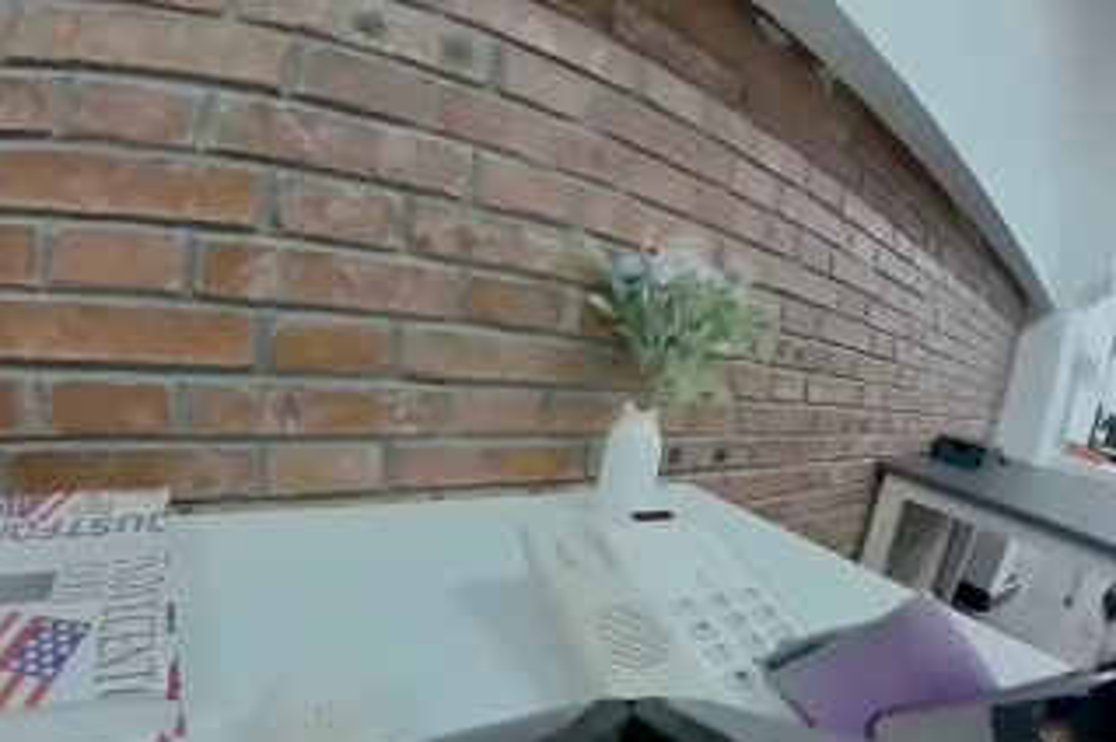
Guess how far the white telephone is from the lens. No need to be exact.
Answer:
Approximately 31cm.
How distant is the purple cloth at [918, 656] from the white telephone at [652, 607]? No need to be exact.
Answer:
About 15cm apart.
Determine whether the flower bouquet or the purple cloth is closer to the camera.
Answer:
The purple cloth is the nearer one.
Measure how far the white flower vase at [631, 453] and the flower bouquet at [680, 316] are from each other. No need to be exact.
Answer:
About 16cm, straight-line.
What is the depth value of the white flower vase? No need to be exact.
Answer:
I'd say 56cm.
